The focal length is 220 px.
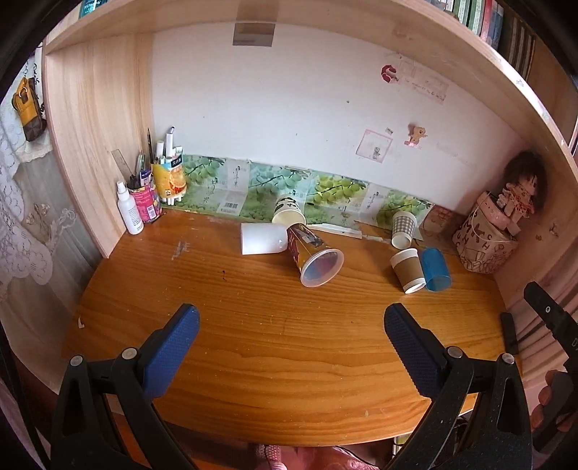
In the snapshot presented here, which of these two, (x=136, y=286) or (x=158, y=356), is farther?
(x=136, y=286)

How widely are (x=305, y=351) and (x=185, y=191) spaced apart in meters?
0.463

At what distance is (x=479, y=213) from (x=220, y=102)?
0.762m

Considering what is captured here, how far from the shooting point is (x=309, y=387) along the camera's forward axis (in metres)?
0.289

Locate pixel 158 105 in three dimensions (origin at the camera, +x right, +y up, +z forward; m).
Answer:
(-0.321, 0.334, 0.397)

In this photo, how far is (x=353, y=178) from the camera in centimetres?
52.6

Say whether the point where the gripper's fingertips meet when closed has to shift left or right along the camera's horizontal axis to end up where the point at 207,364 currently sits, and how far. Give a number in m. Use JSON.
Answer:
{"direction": "left", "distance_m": 0.126}

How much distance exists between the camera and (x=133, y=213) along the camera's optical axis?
392 mm

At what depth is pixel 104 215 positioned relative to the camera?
13.47 inches

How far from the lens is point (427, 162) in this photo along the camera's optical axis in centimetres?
46.1

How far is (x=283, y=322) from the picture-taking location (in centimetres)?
36.1

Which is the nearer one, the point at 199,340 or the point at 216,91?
the point at 199,340

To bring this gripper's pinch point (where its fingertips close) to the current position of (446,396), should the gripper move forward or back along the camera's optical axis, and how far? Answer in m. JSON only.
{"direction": "back", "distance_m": 0.088}

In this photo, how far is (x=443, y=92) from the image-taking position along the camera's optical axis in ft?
1.058

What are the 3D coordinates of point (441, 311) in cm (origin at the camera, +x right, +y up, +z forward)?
(35.9, -16.6, 41.5)

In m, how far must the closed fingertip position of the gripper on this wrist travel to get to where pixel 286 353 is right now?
0.241

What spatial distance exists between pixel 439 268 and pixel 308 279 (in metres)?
0.314

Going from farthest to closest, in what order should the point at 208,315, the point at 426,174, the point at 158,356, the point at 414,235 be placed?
the point at 414,235 > the point at 426,174 > the point at 208,315 > the point at 158,356

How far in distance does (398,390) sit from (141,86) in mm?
806

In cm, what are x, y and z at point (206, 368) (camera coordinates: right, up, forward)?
(-12.7, -19.4, 28.4)

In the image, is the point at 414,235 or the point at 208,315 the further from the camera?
the point at 414,235

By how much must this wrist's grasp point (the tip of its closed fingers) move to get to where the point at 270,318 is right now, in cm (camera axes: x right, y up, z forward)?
(-3.2, -9.6, 23.1)

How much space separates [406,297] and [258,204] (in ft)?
1.380

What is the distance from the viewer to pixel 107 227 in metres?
0.358

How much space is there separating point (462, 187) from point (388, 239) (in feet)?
0.964

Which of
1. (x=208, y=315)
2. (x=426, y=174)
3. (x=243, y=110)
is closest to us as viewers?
(x=208, y=315)

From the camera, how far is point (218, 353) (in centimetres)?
30.5
